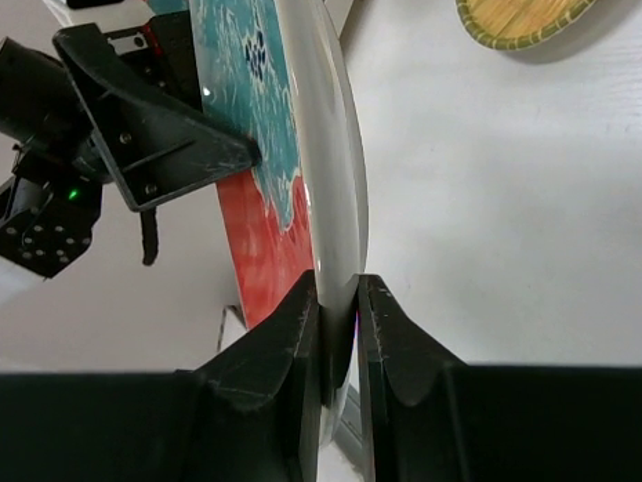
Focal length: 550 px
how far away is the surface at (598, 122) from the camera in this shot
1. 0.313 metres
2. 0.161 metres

1

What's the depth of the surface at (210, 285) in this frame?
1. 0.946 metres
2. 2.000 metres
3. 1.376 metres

1

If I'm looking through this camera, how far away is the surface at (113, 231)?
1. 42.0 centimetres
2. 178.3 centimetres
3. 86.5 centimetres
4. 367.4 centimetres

3

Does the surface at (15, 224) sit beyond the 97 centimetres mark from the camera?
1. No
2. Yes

1

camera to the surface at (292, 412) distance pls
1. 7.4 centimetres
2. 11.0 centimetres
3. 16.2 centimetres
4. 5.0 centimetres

1

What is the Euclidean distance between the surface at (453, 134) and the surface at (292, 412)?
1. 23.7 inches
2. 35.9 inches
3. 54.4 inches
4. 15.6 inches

4

